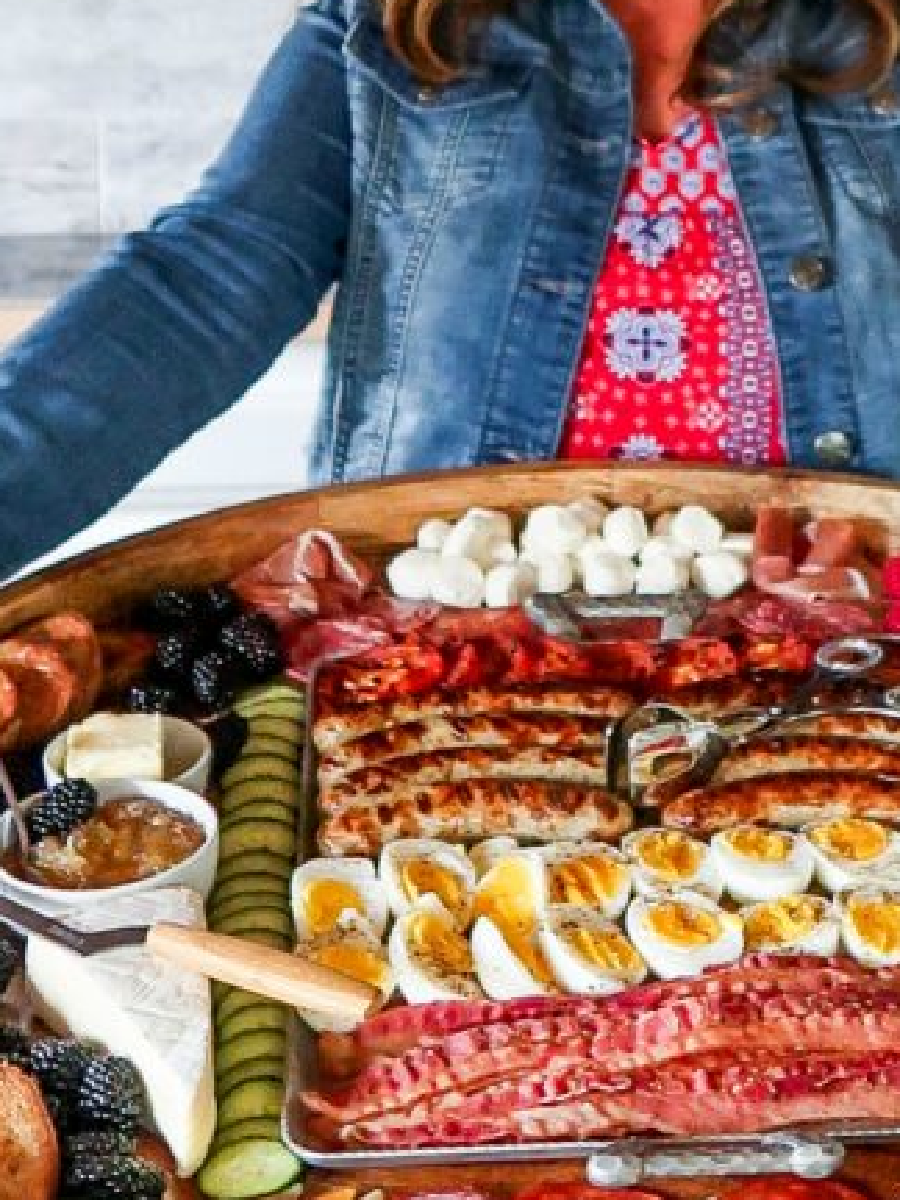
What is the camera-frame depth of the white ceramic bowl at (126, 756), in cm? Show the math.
Edge pixels: (46, 747), (213, 753)
Actual size across the line of sight ~ 9.4 cm
Size in pixels = sqrt((213 - 46)**2 + (753 - 747)**2) = 167 px
Focal length ~ 2780 px
Distance = focal length * actual size / size in pixels = 2780 * 9.4 / 167 = 156.5 cm
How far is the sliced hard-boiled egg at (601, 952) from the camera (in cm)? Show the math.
Edge pixels: (543, 952), (641, 953)
Actual size across the line of sight ~ 4.7 cm
Size in pixels = sqrt((641 - 543)**2 + (953 - 952)**2) = 98 px
Distance = focal length * actual size / size in pixels = 2780 * 4.7 / 98 = 133.3 cm
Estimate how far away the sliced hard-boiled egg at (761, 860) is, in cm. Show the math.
Edge pixels: (710, 864), (814, 865)
Actual size across the line of sight ~ 5.4 cm
Size in pixels = sqrt((814 - 710)**2 + (865 - 864)**2) = 104 px
Distance = focal length * actual size / size in pixels = 2780 * 5.4 / 104 = 144.3 cm
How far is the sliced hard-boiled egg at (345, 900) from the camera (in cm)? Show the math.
Edge pixels: (291, 903), (388, 903)
Actual size across the line of sight ~ 4.8 cm
Size in pixels = 388 - 291 = 97 px
Distance = focal length * actual size / size in pixels = 2780 * 4.8 / 97 = 137.6 cm
